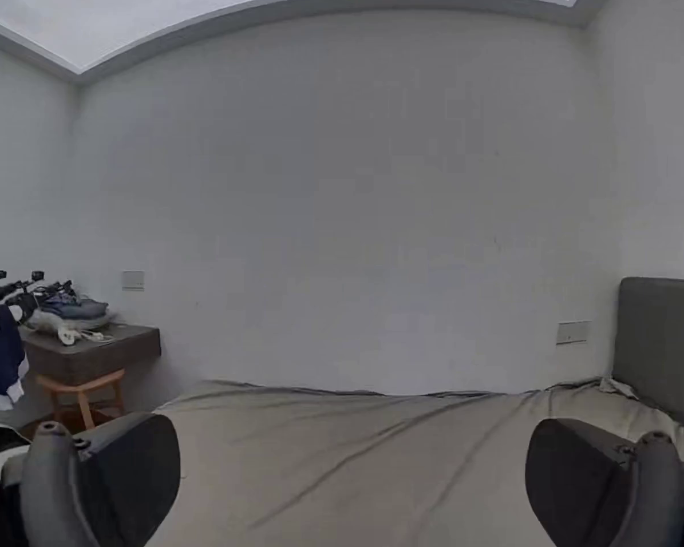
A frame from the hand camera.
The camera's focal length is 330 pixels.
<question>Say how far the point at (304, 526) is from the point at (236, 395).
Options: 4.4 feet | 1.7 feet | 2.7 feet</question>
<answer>2.7 feet</answer>
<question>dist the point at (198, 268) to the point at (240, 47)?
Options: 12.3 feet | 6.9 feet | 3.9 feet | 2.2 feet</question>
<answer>3.9 feet</answer>
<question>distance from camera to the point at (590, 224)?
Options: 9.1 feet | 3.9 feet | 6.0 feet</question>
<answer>3.9 feet</answer>
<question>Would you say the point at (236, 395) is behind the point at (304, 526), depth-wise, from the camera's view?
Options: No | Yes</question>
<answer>Yes</answer>
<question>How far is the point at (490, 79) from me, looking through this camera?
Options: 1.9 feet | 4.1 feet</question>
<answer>4.1 feet</answer>
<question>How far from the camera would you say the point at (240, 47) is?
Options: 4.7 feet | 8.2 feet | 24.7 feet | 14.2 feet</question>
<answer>4.7 feet</answer>
